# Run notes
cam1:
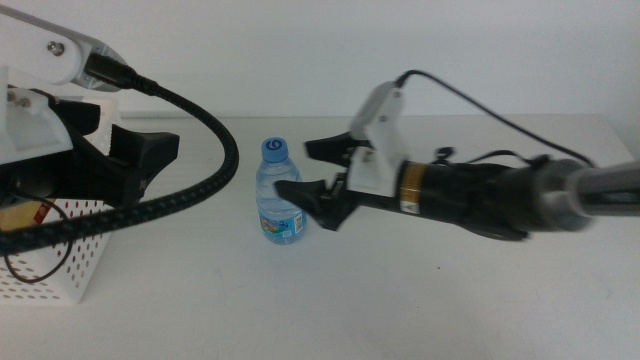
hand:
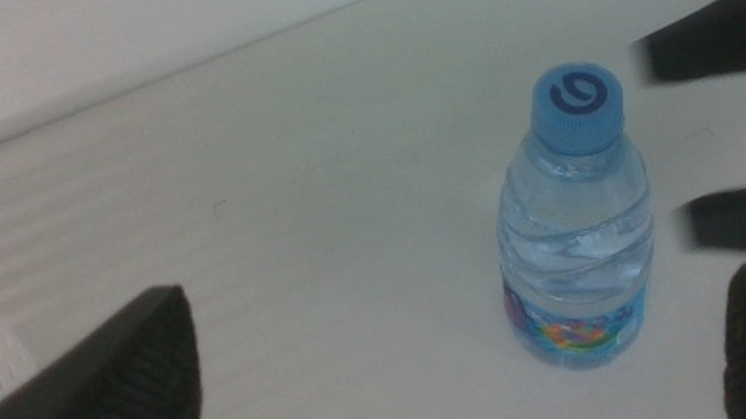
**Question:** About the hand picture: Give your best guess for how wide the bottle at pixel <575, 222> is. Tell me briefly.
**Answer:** The true width of the bottle at pixel <575, 222> is 6.1 cm.

